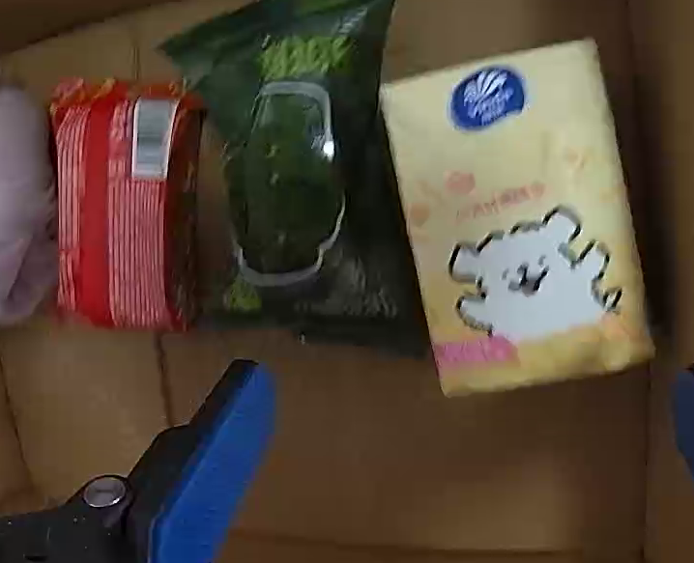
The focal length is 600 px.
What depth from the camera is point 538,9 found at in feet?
0.61

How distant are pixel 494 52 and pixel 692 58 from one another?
0.283 ft

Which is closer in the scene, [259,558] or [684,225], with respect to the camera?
[684,225]

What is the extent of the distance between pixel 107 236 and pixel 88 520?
0.17m

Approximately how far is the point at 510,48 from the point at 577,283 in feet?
0.30

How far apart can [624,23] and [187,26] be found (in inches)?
6.89

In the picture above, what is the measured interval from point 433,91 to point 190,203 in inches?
4.75

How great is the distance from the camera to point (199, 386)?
0.26m

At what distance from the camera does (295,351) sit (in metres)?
0.24

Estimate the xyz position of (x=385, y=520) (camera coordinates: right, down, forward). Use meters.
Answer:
(0.012, 0.102, 0.239)

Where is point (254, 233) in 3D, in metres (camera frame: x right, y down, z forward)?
(-0.029, -0.015, 0.187)

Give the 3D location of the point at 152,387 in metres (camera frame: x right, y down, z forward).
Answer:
(-0.091, 0.050, 0.264)

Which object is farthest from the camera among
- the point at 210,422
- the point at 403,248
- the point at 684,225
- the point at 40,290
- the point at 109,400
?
the point at 109,400

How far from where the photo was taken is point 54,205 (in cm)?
22.8

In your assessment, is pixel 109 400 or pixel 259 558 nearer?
pixel 259 558

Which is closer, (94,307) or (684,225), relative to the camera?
(684,225)

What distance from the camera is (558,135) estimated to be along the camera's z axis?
148 mm

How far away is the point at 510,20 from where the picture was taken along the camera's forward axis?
0.620 feet

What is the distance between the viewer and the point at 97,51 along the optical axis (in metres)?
0.25

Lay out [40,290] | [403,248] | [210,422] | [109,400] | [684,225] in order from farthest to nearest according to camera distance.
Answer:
[109,400], [40,290], [403,248], [684,225], [210,422]

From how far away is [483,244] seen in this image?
0.520 ft

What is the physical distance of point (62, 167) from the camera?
0.22 m

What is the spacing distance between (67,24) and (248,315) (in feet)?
0.55
